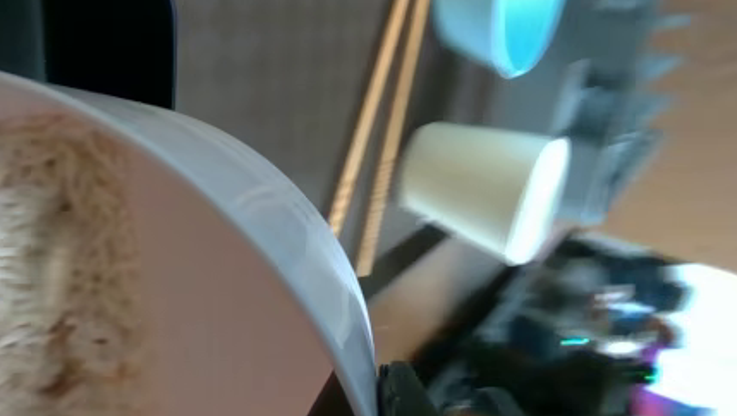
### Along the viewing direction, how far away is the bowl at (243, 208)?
3.0 in

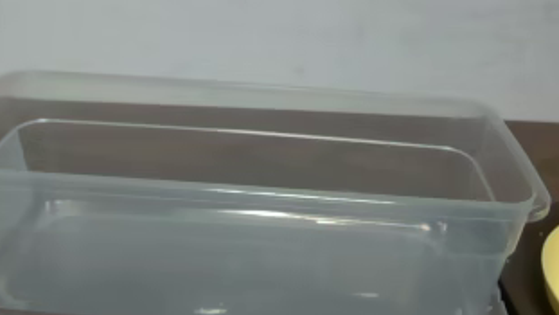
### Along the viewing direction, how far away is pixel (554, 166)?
21.1 in

